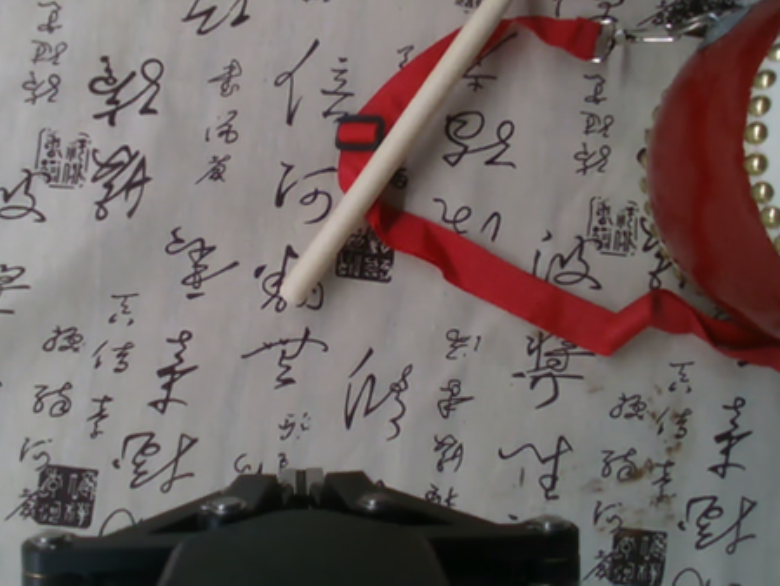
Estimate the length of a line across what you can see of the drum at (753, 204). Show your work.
Actual size ≈ 15.1 cm
Edges: (753, 6), (753, 326)
Size in pixels = 326 - 6 = 320 px
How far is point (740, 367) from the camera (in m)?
0.435
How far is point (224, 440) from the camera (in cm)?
41.7
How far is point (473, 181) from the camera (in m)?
0.437
